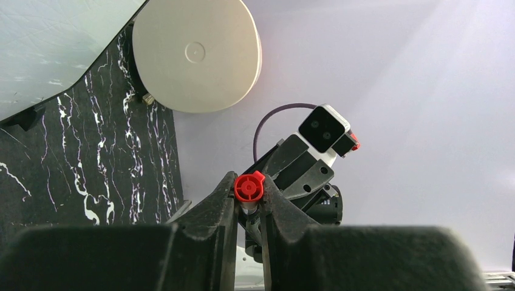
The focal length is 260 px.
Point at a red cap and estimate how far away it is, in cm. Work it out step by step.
Location: (249, 181)
Endpoints: (234, 186), (263, 186)
Size in the image = 263 − 234 = 29 px
Physical size ≈ 1.2 cm
Distance = focal length × physical size / size in the image = 260 × 1.2 / 29 = 10.8 cm
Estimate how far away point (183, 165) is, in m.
0.762
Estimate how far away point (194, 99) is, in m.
0.508
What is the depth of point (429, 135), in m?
0.706
